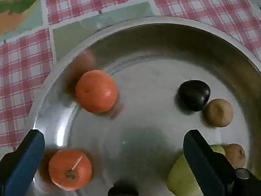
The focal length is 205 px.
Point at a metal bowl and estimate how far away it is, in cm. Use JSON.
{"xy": [146, 135], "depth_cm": 17.5}
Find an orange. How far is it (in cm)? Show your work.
Position in the image: (96, 96)
Endpoints: (77, 81), (117, 103)
Apparent size = sqrt((117 - 77)**2 + (103 - 81)**2) = 46 px
True size ~ 3.8 cm
Distance from the camera = focal length * true size / apparent size = 205 * 3.8 / 46 = 16.9 cm
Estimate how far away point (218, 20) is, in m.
0.198
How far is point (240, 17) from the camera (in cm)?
19.6
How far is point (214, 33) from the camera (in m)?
0.162
